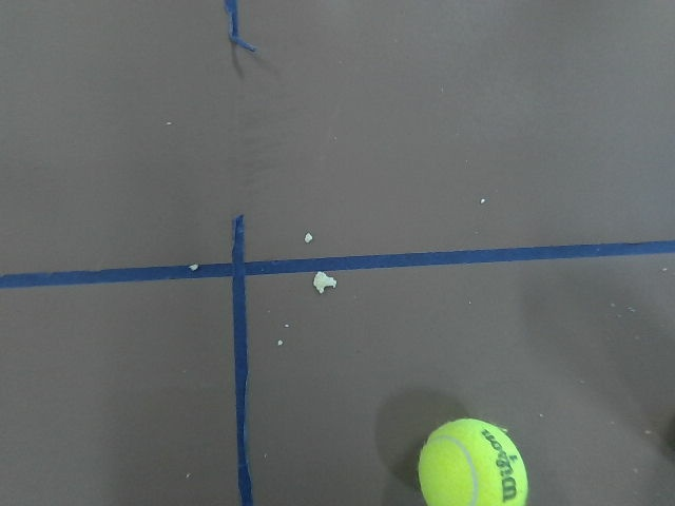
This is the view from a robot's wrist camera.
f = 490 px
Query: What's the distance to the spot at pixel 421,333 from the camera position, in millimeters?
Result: About 359 mm.
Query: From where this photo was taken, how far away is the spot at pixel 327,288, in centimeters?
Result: About 35.8 cm.
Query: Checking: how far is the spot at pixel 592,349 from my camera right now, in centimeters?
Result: About 36.6 cm.
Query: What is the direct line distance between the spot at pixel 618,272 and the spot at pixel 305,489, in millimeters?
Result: About 282 mm.
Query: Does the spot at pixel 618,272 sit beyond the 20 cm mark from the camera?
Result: Yes.
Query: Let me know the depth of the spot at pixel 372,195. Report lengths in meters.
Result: About 0.367 m.
